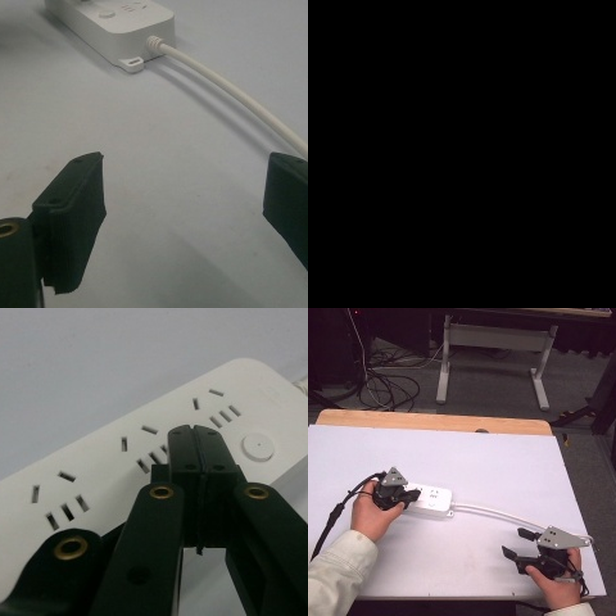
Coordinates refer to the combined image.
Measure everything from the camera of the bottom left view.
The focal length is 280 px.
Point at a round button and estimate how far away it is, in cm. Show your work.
Location: (257, 446)
Edges: (243, 447), (274, 447)
Apparent size = 274 - 243 = 31 px
Actual size: about 1.5 cm
Distance from the camera = focal length * actual size / apparent size = 280 * 1.5 / 31 = 13.5 cm
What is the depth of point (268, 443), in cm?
13.0
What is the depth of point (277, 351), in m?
0.218
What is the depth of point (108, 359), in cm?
20.3
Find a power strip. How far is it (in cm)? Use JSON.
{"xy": [86, 481], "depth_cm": 11.5}
